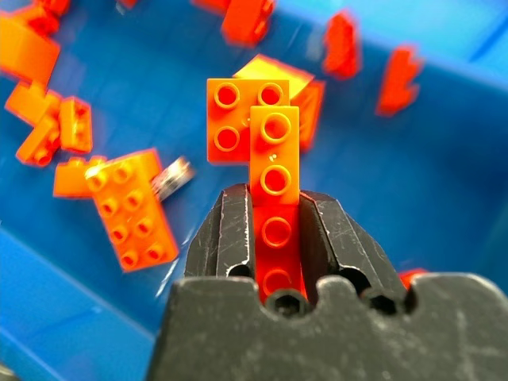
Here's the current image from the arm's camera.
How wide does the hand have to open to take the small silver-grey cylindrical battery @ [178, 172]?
About 1.3 centimeters.
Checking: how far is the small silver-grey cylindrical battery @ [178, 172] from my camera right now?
The small silver-grey cylindrical battery @ [178, 172] sits about 16.8 centimeters away.
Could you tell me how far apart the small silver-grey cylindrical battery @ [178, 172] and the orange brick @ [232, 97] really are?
Roughly 6.7 centimeters in a straight line.
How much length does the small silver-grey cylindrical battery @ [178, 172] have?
It's about 2.4 centimeters long.
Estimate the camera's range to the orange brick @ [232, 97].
About 11.4 centimeters from the camera.
